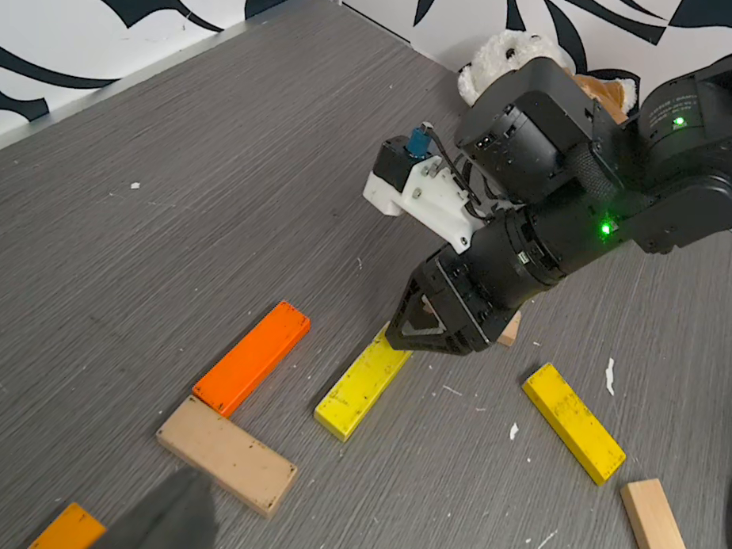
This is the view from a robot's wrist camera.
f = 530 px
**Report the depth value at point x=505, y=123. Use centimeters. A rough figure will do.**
~27 centimeters

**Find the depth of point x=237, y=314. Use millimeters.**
~461 millimeters

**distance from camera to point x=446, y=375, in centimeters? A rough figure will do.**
~45 centimeters

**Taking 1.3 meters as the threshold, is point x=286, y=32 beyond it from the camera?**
no

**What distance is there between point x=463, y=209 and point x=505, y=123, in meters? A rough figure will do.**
~0.09 meters

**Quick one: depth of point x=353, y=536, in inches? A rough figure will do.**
~15 inches

